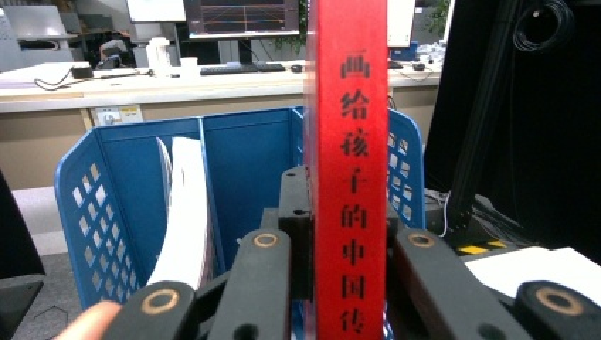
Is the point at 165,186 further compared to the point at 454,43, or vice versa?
the point at 454,43

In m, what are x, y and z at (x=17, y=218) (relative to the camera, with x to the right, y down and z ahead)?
(-0.972, 0.167, 1.052)

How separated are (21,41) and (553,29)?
478.0 cm

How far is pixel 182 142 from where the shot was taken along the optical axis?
0.808 ft

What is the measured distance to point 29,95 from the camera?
1.194 meters

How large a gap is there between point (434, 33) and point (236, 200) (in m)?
4.160

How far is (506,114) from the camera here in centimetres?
125.6

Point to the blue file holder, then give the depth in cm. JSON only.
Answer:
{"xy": [107, 191], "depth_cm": 24.7}

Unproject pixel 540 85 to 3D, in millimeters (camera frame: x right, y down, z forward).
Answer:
(864, -304, 1093)

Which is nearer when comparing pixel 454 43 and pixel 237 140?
pixel 237 140

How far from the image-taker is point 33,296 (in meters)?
1.207

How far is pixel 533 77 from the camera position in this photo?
3.633 feet

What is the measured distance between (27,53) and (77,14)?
105.2 cm

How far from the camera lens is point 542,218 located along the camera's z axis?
1.214m

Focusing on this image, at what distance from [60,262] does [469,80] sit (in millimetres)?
1985

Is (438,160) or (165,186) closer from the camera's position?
(165,186)

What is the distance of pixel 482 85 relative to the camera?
1222 millimetres

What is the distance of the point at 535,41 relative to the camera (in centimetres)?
106.9
